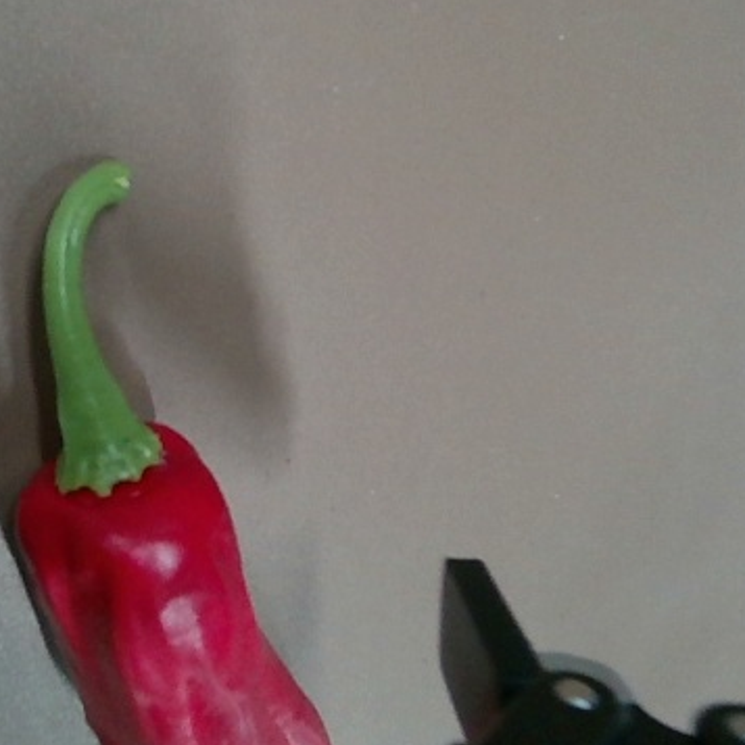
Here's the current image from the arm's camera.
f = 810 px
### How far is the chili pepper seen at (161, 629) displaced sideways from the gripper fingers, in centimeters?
0.5 centimeters to the left

